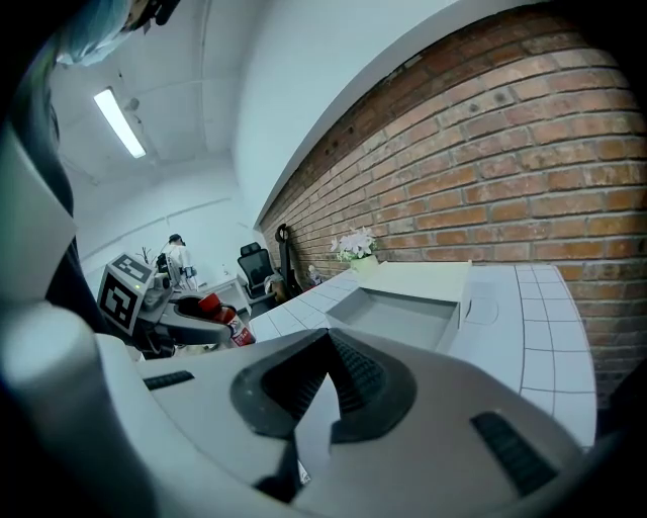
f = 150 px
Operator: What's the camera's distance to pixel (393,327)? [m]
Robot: 0.287 meters
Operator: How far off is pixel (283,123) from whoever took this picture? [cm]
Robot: 70.3 centimeters
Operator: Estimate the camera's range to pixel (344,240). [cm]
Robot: 61.5 centimeters
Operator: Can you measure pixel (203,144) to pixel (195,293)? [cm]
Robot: 345.2 centimeters
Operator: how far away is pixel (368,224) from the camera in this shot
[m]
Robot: 0.690 meters
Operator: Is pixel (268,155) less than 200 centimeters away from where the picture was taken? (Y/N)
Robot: Y
